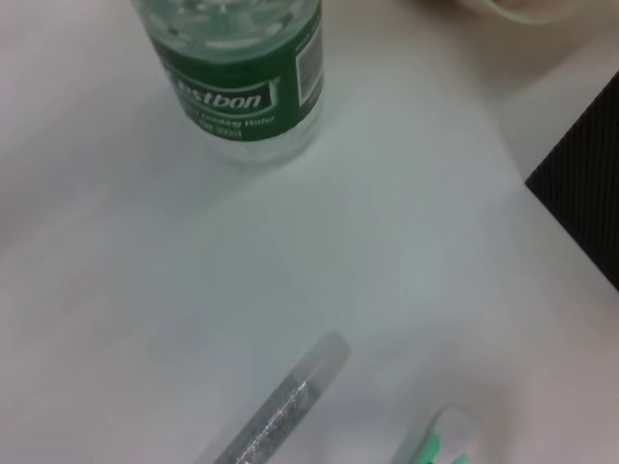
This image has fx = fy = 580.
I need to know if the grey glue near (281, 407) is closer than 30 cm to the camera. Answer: Yes.
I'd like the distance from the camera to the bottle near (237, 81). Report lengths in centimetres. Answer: 18.9 cm.
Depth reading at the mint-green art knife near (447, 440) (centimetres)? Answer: 21.7 cm.
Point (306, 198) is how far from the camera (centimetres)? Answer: 24.9 cm.
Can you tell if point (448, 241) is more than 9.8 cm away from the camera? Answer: Yes.
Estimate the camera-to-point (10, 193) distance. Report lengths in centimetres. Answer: 25.2 cm.
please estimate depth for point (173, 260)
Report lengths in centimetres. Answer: 24.1 cm.
